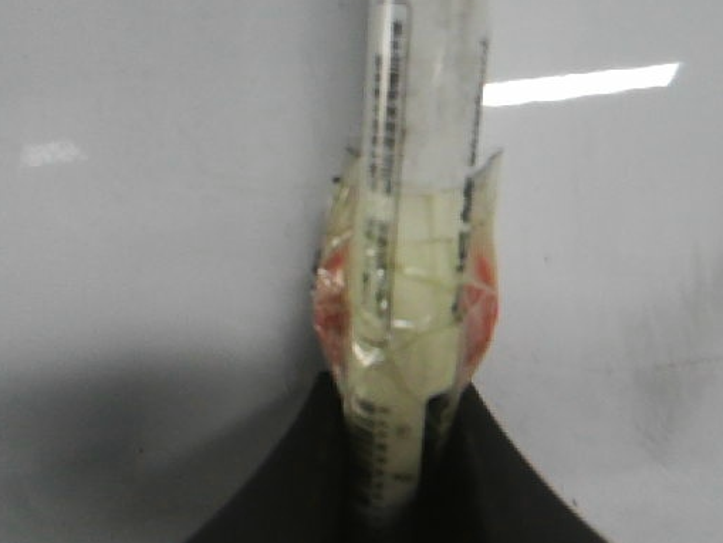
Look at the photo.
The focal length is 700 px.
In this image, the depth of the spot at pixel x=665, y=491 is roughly 138 millimetres.
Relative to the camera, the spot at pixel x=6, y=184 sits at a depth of 122 millimetres.
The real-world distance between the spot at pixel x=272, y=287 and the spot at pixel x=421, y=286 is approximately 41 millimetres.
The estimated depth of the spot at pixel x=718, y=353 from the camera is 127 millimetres.
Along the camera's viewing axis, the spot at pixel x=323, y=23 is 110 millimetres out.
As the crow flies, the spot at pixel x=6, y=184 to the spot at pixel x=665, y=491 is 133 millimetres.
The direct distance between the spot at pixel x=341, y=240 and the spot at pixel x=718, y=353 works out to 75 millimetres.
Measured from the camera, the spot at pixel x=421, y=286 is 93 millimetres away.
